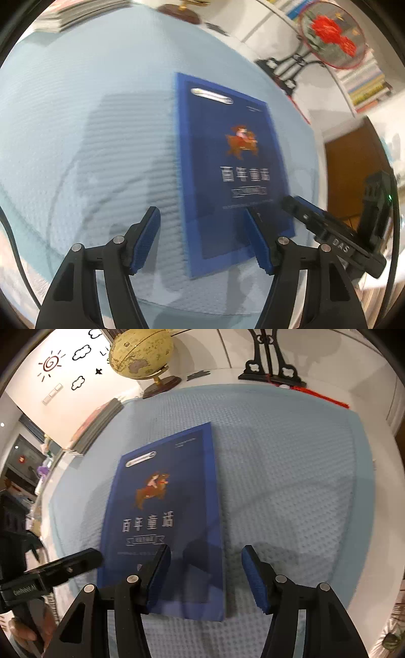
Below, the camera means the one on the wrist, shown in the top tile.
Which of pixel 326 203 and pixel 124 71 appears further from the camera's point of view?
pixel 326 203

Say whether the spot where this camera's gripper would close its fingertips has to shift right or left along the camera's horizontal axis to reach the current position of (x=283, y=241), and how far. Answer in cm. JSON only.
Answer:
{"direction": "right", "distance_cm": 4.5}

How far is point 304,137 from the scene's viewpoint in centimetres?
31.3

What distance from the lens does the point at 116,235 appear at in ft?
0.326

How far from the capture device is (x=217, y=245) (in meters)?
0.133

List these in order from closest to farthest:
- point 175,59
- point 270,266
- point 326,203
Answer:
1. point 270,266
2. point 175,59
3. point 326,203

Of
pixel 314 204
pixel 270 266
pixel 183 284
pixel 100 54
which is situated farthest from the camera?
pixel 314 204

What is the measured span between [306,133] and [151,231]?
1.379ft

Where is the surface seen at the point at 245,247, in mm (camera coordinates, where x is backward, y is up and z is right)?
(-147, -84, 48)

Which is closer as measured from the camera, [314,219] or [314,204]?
[314,219]

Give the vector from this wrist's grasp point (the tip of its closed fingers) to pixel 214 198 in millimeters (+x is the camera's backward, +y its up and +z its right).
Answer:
(-17, 7, 13)

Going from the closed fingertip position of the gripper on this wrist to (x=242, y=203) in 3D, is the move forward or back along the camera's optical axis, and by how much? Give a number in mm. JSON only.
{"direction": "forward", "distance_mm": 32}

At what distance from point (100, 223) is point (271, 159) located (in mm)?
220

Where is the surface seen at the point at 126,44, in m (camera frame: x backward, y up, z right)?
(-0.157, 0.186, -0.112)

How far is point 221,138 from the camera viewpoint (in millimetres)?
175

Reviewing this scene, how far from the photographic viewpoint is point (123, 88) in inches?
5.45

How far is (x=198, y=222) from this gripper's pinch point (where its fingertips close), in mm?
13

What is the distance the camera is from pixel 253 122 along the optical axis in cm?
21.8

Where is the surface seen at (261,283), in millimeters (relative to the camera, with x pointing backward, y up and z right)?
(-144, -142, 75)

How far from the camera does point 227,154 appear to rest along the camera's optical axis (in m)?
0.172

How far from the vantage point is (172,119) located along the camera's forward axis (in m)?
0.155

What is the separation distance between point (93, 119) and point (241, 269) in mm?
214

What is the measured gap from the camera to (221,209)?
148 mm

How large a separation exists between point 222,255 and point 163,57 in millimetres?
260

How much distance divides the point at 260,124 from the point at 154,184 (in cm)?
18.5

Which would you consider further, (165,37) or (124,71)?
(165,37)

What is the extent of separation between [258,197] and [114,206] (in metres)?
0.155
